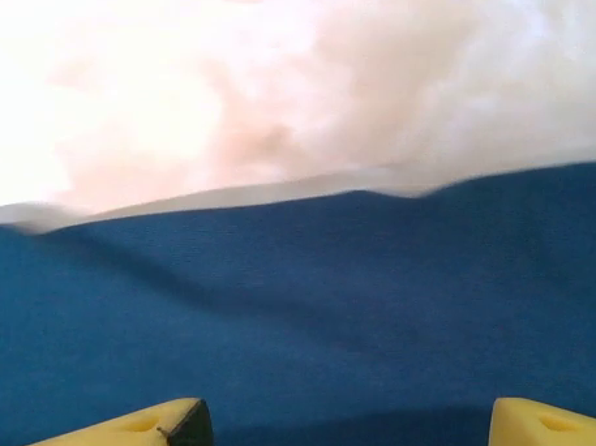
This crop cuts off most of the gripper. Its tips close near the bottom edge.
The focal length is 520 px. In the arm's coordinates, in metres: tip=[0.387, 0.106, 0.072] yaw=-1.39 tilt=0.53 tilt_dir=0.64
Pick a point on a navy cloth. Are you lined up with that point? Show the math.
Navy cloth: pixel (351, 330)
Spot straight below the gripper: (402, 352)
Error right in the image ≈ -0.016 m
Error up in the image ≈ 0.006 m
Image right, in the arm's axes = (cos(yaw), sin(yaw)) = (cos(-1.39), sin(-1.39)) = (0.180, -0.984)
Image up, in the arm's axes = (-sin(yaw), cos(yaw)) = (0.984, 0.180)
Move = error right * image right + error up * image up = -0.016 * (0.180, -0.984) + 0.006 * (0.984, 0.180) = (0.003, 0.017) m
Goal = tip + move = (0.387, 0.106) + (0.003, 0.017) = (0.390, 0.123) m
Distance to move = sqrt(0.003^2 + 0.017^2) = 0.017 m
Lined up (within 0.02 m)? 0.017 < 0.02, so yes
